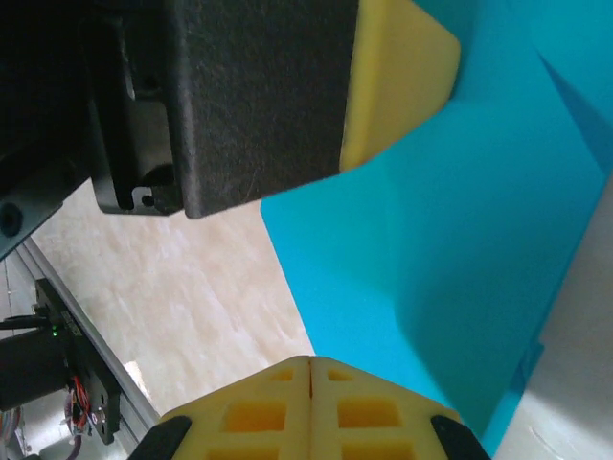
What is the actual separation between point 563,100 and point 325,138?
5.3cm

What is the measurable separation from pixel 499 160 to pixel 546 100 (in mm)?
16

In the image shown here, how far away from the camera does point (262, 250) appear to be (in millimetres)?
156

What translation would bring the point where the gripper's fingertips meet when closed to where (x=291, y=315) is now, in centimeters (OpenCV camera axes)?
(-0.7, -0.3, 5.7)

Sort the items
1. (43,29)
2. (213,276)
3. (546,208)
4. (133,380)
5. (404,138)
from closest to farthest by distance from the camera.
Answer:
(43,29) → (546,208) → (404,138) → (213,276) → (133,380)

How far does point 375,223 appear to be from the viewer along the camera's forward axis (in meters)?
0.117

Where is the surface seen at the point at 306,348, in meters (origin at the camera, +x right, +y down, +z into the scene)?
(0.000, 0.045, 0.148)

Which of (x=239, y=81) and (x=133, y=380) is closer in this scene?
(x=239, y=81)

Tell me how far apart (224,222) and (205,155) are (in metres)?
0.103

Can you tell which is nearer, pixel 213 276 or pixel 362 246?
pixel 362 246

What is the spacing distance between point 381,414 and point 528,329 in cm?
4.7

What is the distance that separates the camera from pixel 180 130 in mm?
68

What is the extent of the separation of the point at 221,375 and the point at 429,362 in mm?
120

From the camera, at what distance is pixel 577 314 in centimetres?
8.5

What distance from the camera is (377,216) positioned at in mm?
116

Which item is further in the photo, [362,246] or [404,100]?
[362,246]

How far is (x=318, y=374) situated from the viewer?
0.080 m

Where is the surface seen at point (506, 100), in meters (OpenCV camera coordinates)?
(0.047, -0.031, 0.087)

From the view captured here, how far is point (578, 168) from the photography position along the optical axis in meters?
0.080

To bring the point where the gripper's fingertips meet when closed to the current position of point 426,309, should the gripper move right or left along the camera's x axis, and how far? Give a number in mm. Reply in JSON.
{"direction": "right", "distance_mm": 35}

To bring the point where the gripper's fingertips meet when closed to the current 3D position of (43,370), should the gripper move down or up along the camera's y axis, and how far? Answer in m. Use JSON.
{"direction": "down", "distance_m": 0.086}

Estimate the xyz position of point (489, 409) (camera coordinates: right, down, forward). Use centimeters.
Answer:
(5.0, 4.8, 10.2)

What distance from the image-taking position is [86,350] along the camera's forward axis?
0.337 meters

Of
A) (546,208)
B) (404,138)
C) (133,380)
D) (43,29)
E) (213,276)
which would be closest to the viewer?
(43,29)

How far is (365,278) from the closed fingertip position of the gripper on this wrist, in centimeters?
4.1

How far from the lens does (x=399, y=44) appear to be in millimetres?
69

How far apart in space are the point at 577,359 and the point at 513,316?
1.5 cm
